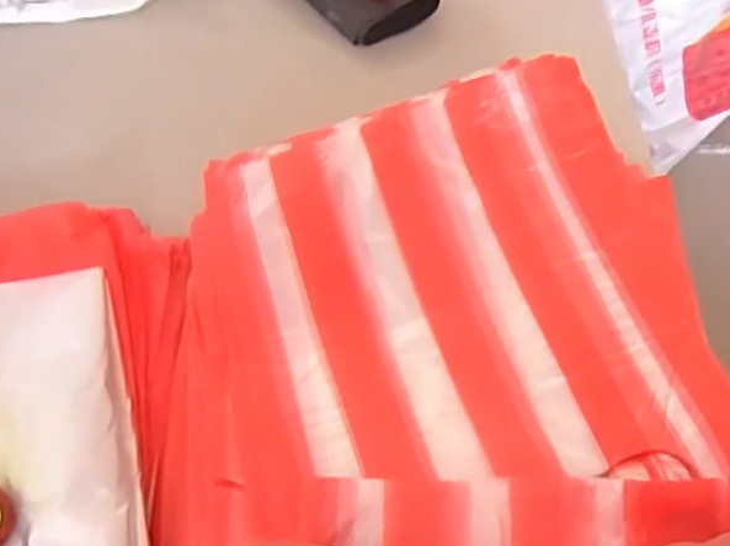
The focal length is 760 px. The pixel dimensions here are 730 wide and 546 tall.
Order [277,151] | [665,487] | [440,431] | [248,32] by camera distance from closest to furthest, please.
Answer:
1. [665,487]
2. [440,431]
3. [277,151]
4. [248,32]

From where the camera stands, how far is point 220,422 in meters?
0.524

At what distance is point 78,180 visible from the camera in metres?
0.725

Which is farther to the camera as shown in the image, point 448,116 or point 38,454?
point 448,116

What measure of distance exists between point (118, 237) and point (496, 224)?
0.296 metres

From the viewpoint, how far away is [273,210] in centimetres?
59.1

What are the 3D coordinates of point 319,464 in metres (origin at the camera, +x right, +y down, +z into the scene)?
(-0.028, 0.124, 0.490)

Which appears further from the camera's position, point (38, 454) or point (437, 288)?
point (437, 288)

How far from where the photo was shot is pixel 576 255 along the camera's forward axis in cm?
55.5

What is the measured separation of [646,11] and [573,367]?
668mm

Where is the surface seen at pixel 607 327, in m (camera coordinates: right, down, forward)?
(0.173, 0.039, 0.523)

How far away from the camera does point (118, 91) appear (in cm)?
77.8

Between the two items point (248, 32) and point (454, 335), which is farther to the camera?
point (248, 32)

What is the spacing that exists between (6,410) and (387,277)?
26.9 cm

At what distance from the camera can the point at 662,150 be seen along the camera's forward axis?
3.589 feet

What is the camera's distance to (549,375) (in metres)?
0.514

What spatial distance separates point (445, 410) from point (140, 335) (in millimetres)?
239

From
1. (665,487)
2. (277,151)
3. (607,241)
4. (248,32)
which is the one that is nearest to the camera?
(665,487)

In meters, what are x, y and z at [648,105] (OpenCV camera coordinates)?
(0.410, -0.242, 1.068)

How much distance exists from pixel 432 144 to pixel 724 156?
757 mm

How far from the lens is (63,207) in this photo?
60.9cm

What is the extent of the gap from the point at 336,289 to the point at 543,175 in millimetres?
185

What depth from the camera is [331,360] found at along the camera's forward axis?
0.536 m
